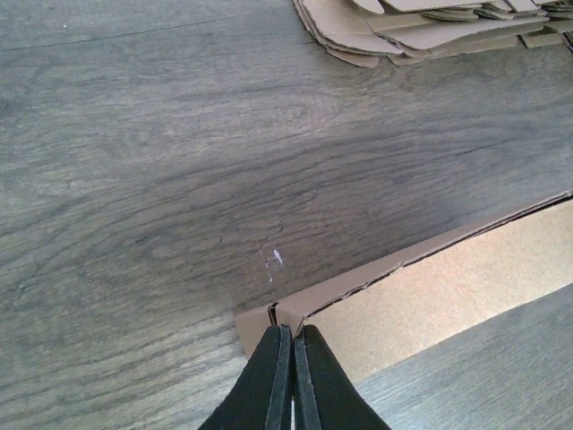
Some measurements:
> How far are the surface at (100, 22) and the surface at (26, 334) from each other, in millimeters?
About 244 millimeters.
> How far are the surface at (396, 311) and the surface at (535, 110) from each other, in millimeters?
About 355 millimeters.
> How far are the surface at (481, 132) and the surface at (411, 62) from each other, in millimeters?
About 94 millimeters.
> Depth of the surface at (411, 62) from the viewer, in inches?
About 13.2 inches.
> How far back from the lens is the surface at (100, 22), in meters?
About 0.286 meters.
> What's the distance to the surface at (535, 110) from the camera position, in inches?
About 13.9 inches.
